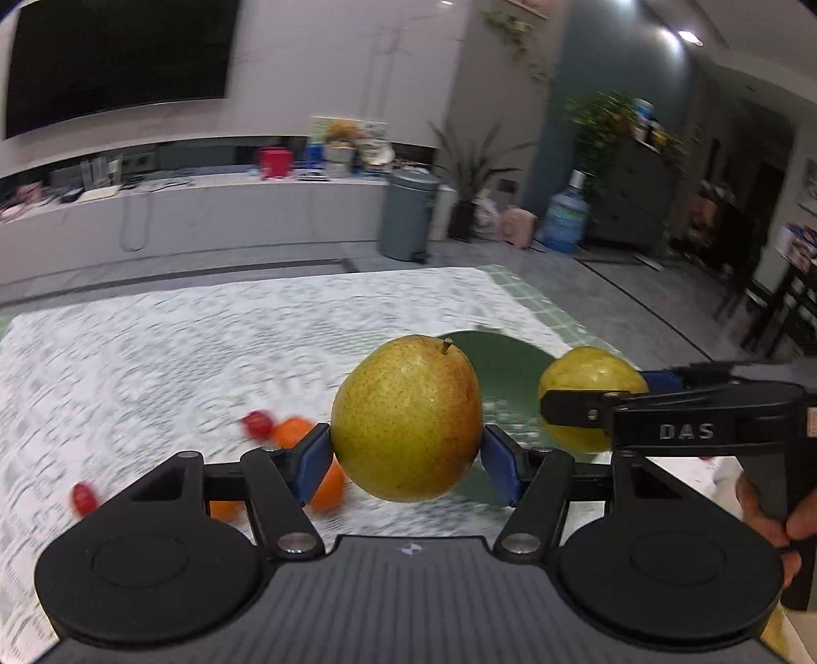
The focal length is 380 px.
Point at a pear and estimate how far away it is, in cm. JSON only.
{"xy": [407, 413], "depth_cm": 12.3}
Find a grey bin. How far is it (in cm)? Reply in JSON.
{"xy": [412, 190], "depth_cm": 160.2}
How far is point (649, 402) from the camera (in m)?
0.129
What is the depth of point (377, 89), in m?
1.668
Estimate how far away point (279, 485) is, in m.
0.082
